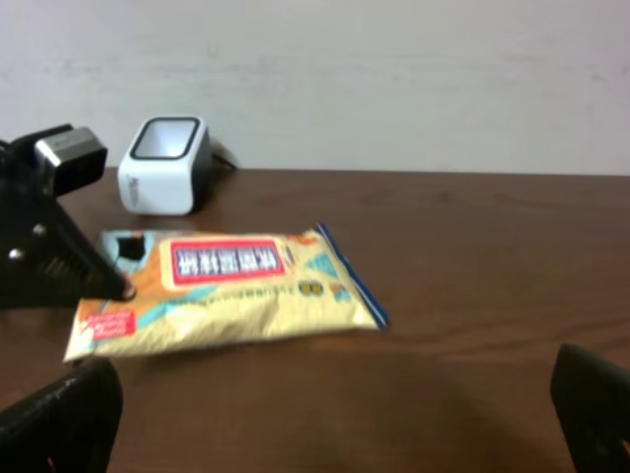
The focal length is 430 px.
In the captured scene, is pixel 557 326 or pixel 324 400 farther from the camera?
pixel 557 326

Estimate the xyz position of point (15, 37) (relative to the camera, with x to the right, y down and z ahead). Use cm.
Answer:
(-38.9, -25.8, 55.5)

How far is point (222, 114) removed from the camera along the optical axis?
57.8 centimetres

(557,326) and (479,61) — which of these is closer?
(557,326)

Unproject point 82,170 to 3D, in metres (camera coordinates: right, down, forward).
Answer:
(-0.166, -0.047, 0.306)

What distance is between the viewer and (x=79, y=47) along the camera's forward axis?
553mm

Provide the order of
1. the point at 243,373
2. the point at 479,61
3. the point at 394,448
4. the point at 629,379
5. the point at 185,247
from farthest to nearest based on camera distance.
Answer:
the point at 479,61 > the point at 185,247 > the point at 243,373 > the point at 394,448 > the point at 629,379

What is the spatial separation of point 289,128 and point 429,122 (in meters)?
0.186

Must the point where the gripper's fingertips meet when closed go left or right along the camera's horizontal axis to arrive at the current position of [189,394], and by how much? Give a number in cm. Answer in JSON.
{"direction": "left", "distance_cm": 8.7}

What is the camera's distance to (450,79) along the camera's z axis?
1.702 ft

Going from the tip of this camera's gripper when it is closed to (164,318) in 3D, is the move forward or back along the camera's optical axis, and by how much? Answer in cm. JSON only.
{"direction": "forward", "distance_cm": 18.7}

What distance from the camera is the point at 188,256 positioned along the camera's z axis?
327mm

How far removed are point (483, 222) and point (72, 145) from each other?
391mm

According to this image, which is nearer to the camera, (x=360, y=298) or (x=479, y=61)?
(x=360, y=298)

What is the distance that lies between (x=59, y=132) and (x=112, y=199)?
262mm

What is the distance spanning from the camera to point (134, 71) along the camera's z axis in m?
0.560

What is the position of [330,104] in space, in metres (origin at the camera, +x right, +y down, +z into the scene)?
(0.020, -0.172, 0.553)

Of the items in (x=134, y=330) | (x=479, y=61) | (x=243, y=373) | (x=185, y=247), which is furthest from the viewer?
(x=479, y=61)

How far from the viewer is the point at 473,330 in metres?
0.327

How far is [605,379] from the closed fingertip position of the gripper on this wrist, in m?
0.055

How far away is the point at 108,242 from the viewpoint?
0.336 m

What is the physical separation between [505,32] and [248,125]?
33.8 centimetres

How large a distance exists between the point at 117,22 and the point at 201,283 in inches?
16.03

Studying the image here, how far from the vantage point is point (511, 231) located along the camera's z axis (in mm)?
442

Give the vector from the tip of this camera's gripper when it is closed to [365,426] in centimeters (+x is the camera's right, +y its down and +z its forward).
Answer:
(2.9, 8.3, 16.7)

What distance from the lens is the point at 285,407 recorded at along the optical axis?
27.8 centimetres

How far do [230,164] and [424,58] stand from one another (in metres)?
0.298
